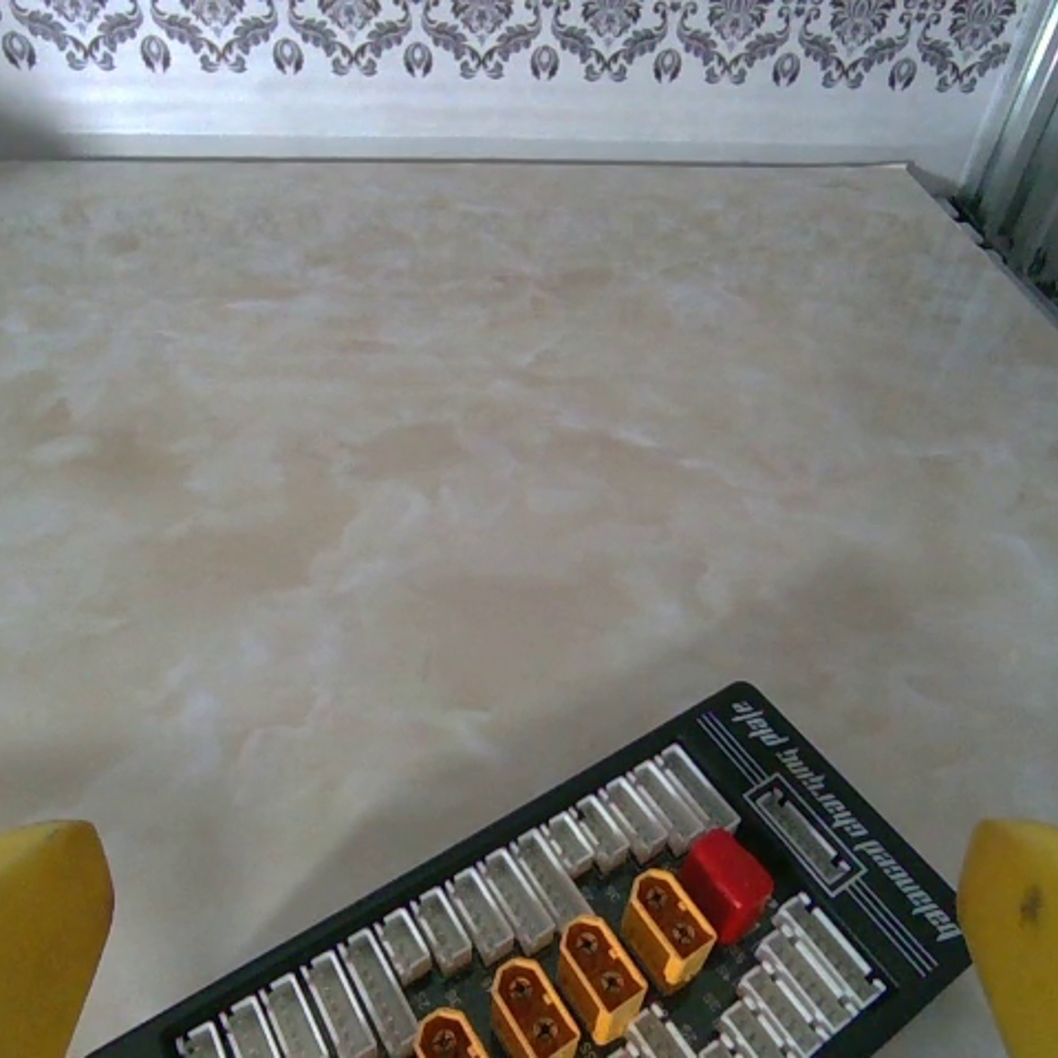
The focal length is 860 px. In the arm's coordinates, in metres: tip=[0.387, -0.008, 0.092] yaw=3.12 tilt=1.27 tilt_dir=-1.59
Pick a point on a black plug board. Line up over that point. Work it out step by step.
Black plug board: pixel (600, 926)
Going straight down, the gripper lands at: (541, 1026)
Error right in the picture: about 0.010 m
Error up in the picture: about 0.015 m
Picture right, in the arm's axes = (cos(yaw), sin(yaw)) = (cos(3.12), sin(3.12)) = (-1.000, 0.022)
Picture up, in the arm's axes = (-sin(yaw), cos(yaw)) = (-0.022, -1.000)
Move = error right * picture right + error up * picture up = 0.010 * (-1.000, 0.022) + 0.015 * (-0.022, -1.000) = (-0.010, -0.015) m
Goal = tip + move = (0.387, -0.008) + (-0.010, -0.015) = (0.377, -0.023) m
Length of the move = sqrt((-0.010)^2 + (-0.015)^2) = 0.018 m
Lined up already (within 0.02 m)? 0.018 < 0.02, so yes
